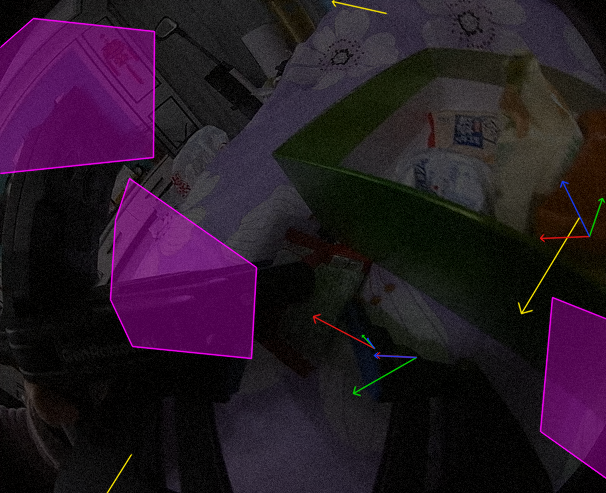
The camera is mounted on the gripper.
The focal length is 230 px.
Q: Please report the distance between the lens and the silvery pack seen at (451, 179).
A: 3.3 inches
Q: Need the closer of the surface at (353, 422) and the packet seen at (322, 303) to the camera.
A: the surface at (353, 422)
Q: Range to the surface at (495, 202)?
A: 2.7 inches
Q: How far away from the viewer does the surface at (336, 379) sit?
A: 4.1 inches
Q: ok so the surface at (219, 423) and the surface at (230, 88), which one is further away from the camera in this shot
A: the surface at (230, 88)
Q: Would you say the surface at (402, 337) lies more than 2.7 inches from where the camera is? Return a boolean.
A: true
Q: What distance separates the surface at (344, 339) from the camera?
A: 4.6 inches
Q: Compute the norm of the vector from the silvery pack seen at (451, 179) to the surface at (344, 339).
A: 3.8 inches
